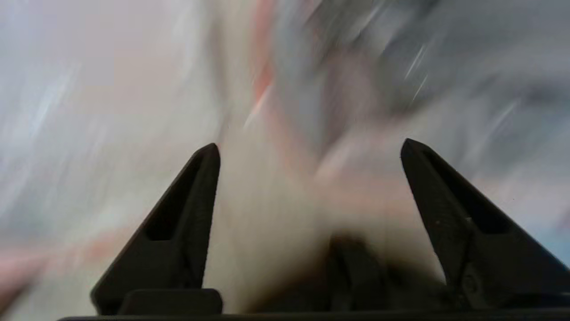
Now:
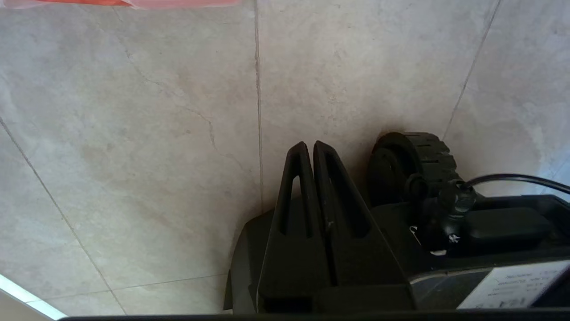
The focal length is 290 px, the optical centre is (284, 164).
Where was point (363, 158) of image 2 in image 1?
[323, 262]
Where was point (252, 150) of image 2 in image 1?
[236, 270]
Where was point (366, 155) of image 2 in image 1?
[324, 259]
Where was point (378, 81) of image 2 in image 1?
[313, 210]
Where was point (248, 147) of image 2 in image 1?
[233, 268]
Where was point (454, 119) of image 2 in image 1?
[386, 222]
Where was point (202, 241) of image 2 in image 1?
out of view
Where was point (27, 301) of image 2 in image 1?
out of view
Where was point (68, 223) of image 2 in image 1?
out of view
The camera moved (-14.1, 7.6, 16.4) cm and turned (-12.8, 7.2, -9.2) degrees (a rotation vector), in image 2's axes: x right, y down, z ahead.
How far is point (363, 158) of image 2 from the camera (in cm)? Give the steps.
Match in image 1: (323, 262)
Lens distortion: small
Without the rotation = (323, 262) rotated by (12.8, -7.2, 9.2) degrees = (275, 195)
Disparity in x = 275 - 363 = -88 px
Pixels from centre = 275 - 284 = -9 px
Depth = (focal length × move right - pixels from centre × move ahead) / disparity = (290 × (-14.1) - (-9) × 16.4) / (-88) = (-4089 - (-147.6)) / (-88) = -3941.4 / (-88) = 44.8 cm
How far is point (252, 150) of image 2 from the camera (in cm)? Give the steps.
Match in image 1: (236, 270)
Lens distortion: small
Without the rotation = (236, 270) rotated by (12.8, -7.2, 9.2) degrees = (190, 192)
Disparity in x = 190 - 252 = -62 px
Pixels from centre = 190 - 284 = -94 px
Depth = (focal length × move right - pixels from centre × move ahead) / disparity = (290 × (-14.1) - (-94) × 16.4) / (-62) = (-4089 - (-1541.6)) / (-62) = -2547.4 / (-62) = 41.1 cm
